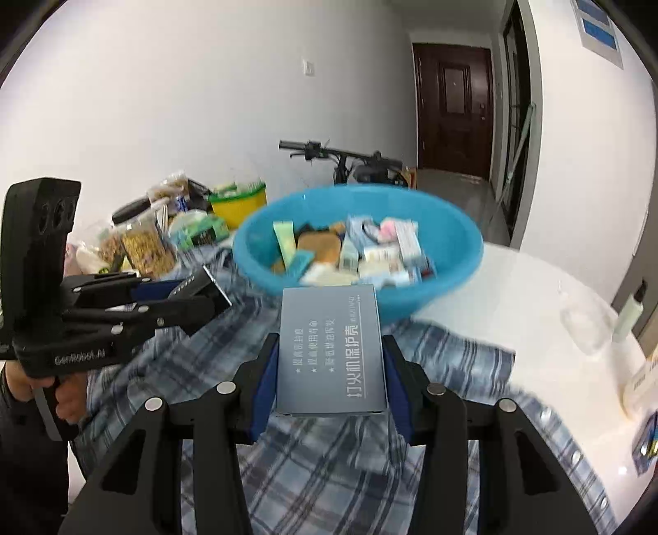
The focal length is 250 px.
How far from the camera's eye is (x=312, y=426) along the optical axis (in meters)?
0.214

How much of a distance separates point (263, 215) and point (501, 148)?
3.295 metres

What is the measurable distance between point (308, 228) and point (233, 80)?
33.25 inches

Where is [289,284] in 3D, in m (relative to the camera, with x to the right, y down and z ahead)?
(-0.035, 0.009, 0.233)

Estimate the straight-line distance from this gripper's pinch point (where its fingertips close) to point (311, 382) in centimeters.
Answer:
3.1

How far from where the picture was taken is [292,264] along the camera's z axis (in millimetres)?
343

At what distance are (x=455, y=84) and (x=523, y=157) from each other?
198.0 cm

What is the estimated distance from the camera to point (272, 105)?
3.162 ft

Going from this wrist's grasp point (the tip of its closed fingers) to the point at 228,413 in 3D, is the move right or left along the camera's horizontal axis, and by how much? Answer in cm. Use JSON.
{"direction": "left", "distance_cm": 3.2}

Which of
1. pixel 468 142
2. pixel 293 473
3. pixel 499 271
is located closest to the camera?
pixel 293 473

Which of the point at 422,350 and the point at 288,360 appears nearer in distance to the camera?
the point at 288,360

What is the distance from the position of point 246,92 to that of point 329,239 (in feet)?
3.000

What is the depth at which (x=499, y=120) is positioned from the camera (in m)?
2.296

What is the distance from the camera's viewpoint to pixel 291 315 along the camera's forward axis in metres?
0.118

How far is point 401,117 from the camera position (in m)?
2.621

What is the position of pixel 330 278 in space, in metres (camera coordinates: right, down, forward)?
(0.004, 0.004, 0.312)

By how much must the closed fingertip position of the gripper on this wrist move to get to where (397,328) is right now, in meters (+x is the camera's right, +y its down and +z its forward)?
(0.086, 0.030, 0.175)

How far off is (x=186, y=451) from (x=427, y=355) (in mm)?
287

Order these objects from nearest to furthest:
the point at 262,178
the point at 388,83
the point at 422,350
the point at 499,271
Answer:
1. the point at 422,350
2. the point at 499,271
3. the point at 262,178
4. the point at 388,83

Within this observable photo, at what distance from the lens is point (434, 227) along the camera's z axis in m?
0.392

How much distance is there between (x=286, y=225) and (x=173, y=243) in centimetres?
26.7

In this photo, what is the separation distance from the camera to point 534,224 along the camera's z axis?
3.641 ft

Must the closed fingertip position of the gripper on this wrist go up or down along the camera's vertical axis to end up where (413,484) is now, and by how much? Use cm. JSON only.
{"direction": "down", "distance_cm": 14.2}

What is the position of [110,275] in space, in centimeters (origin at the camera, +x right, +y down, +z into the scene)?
(-18.8, 0.0, 15.8)

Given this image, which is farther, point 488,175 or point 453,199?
point 488,175

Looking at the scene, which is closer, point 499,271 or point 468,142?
point 499,271

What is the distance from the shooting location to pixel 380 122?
2071 mm
